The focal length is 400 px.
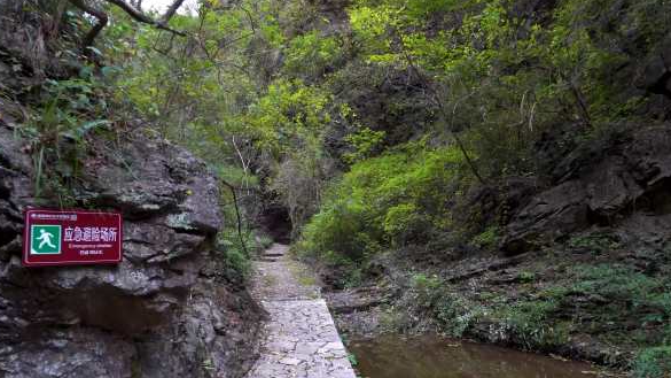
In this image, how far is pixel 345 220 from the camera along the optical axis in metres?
12.1

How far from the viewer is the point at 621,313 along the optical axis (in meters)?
5.97

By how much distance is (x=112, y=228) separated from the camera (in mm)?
2781

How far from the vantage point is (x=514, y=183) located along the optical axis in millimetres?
9149

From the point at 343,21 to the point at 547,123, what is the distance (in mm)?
9597

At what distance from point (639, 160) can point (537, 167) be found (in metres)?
1.95

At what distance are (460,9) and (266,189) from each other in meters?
10.4

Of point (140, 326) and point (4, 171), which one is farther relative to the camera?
point (140, 326)

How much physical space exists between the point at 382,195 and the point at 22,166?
9.78m

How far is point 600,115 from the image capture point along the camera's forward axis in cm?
847

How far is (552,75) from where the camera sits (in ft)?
27.5

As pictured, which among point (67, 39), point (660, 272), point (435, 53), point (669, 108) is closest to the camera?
point (67, 39)

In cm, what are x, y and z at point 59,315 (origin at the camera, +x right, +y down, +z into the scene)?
(-178, 81, 254)

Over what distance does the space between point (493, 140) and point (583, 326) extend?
4.55 m

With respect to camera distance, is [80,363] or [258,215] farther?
[258,215]

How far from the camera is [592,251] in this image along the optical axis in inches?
282

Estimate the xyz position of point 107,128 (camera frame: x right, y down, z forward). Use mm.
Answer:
(-1900, -505, 3313)

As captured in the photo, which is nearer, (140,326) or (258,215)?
(140,326)

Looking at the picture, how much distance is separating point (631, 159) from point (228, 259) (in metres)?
7.31

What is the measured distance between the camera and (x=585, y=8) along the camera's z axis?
8.18 meters

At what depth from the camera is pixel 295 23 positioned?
1227 centimetres

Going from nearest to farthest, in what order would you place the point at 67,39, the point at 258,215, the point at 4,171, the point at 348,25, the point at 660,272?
the point at 4,171 → the point at 67,39 → the point at 660,272 → the point at 348,25 → the point at 258,215

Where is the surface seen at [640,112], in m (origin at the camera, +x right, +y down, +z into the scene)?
(5.81, -1.46, 7.94)
